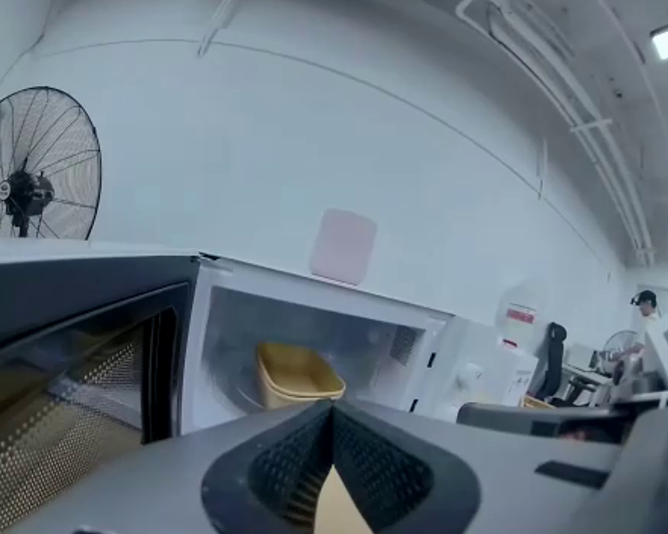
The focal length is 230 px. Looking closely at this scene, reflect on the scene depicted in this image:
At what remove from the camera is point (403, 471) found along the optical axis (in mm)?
57

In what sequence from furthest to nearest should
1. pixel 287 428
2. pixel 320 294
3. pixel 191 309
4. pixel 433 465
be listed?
pixel 320 294 > pixel 191 309 > pixel 287 428 > pixel 433 465

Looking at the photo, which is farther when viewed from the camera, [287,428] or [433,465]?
[287,428]

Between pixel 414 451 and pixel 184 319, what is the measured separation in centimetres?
20.3

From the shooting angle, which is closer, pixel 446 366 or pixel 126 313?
pixel 126 313

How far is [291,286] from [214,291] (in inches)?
3.19

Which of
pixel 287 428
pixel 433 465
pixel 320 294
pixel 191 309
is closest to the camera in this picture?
pixel 433 465

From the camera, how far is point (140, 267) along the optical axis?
0.10m

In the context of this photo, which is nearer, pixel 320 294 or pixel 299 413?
pixel 299 413

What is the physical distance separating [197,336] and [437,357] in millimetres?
324

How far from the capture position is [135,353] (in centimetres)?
12.6

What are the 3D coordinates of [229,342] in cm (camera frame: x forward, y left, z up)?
(44.2, 22.2, -15.9)

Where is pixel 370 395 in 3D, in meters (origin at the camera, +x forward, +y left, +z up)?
(0.377, -0.067, -0.235)

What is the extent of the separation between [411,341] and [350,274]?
0.14 metres

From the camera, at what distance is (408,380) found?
0.31 metres

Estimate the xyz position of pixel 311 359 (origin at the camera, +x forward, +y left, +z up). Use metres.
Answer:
(0.409, 0.043, -0.175)

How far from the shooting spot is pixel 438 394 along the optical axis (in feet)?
0.96

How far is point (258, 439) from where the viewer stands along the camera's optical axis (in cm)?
6.5

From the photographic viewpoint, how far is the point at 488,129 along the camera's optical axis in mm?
1397

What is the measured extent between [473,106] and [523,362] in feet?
6.14

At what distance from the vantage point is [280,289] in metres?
0.23

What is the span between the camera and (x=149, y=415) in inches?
5.69

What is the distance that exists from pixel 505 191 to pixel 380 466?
1.98 m
